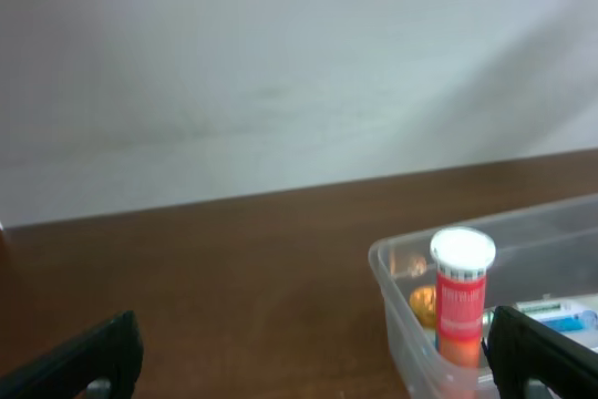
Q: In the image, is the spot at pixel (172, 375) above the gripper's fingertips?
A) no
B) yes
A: A) no
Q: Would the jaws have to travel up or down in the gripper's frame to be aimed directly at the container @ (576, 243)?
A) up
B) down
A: B) down
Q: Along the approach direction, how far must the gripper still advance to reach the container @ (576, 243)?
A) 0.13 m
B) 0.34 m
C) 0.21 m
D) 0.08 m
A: C) 0.21 m
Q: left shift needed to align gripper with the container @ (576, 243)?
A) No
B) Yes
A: A) No
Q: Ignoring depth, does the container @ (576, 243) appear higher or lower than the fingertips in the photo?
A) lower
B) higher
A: B) higher
